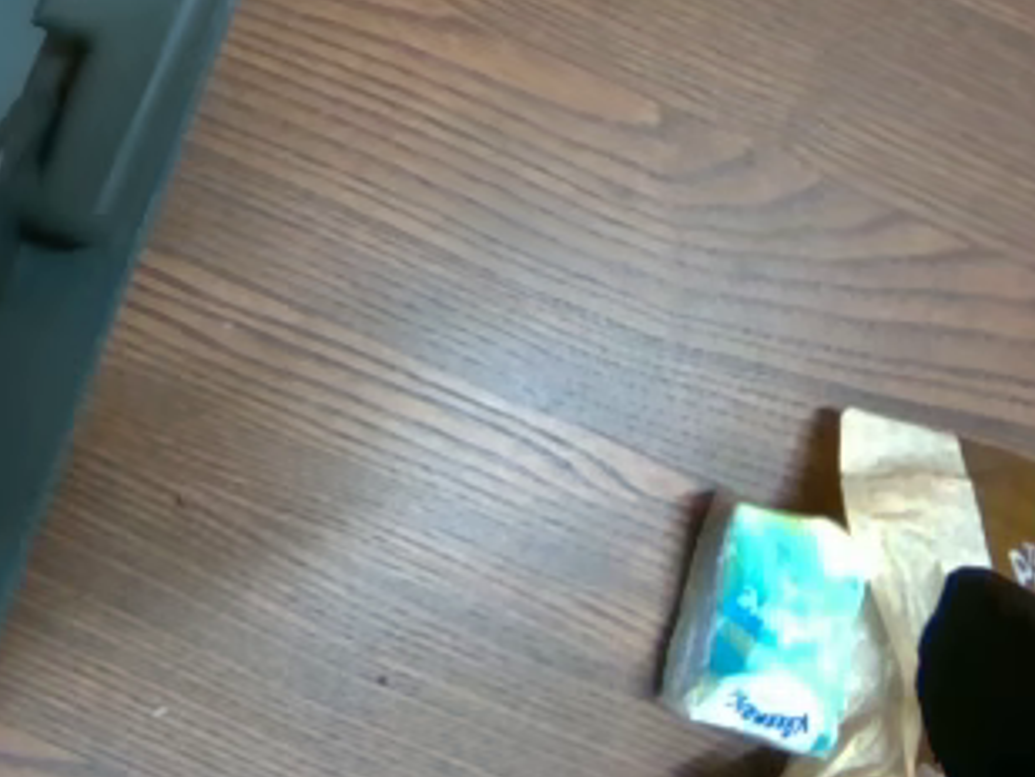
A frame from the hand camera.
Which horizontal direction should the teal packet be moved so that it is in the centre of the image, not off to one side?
left

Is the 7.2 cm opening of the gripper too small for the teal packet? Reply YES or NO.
NO

